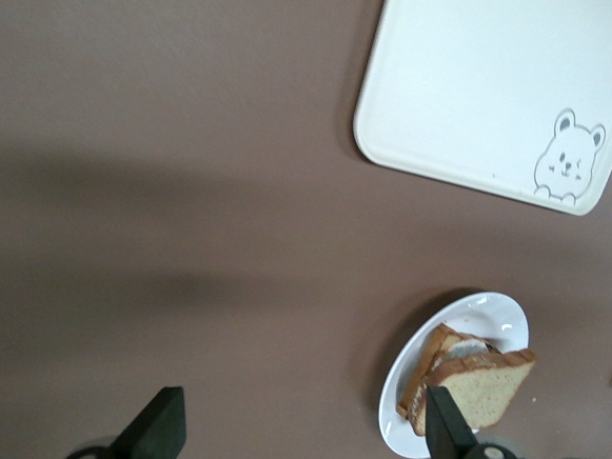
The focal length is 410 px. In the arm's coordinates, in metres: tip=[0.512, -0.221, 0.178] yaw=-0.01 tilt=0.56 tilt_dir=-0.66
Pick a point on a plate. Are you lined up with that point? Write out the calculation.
Plate: pixel (491, 315)
Spot straight below the gripper: (211, 238)
Offset right in the image ≈ 0.301 m
Offset up in the image ≈ -0.157 m
Image right, in the arm's axes = (cos(yaw), sin(yaw)) = (cos(-0.01), sin(-0.01)) = (1.000, -0.010)
Image up, in the arm's axes = (-sin(yaw), cos(yaw)) = (0.010, 1.000)
Move = offset right × image right + offset up × image up = 0.301 × (1.000, -0.010) + (-0.157) × (0.010, 1.000) = (0.299, -0.160) m
Goal = tip + move = (0.512, -0.221) + (0.299, -0.160) = (0.811, -0.381) m
Length of the move = √(0.299² + (-0.160)²) = 0.339 m
Lined up (within 0.02 m)? 0.339 ≥ 0.02, so no
